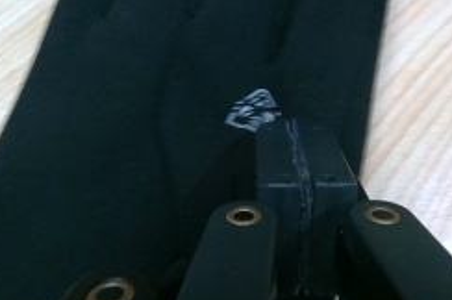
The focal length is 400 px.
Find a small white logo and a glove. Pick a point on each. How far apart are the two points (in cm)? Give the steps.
Small white logo: pixel (254, 110), depth: about 11.0 cm
Glove: pixel (147, 104), depth: about 10.9 cm
Offset across the image: about 2.9 cm
Depth offset = 11.0 - 10.9 = 0.1 cm
Straight-line distance = sqrt(offset across the image^2 + depth offset^2) = sqrt(2.9^2 + 0.1^2) = 2.9 cm
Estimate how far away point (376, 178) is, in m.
0.115
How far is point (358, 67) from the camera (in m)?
0.120
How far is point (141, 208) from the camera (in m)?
0.101
